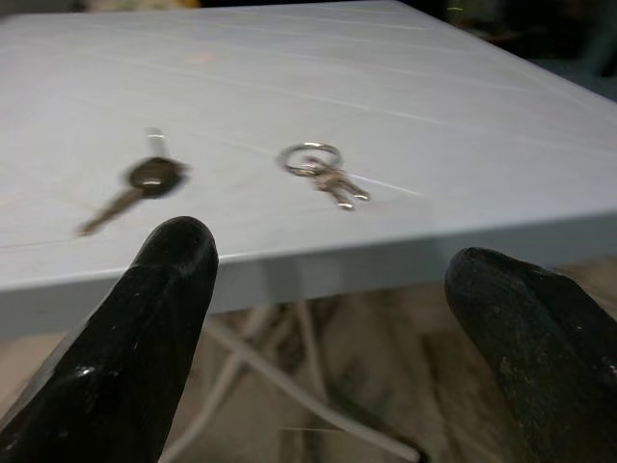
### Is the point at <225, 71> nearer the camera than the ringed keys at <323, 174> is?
Nope.

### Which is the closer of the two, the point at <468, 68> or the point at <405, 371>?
The point at <468, 68>.

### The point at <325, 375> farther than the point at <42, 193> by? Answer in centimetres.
~66.0 cm.

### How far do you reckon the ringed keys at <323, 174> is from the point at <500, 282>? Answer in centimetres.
~19.8 cm.

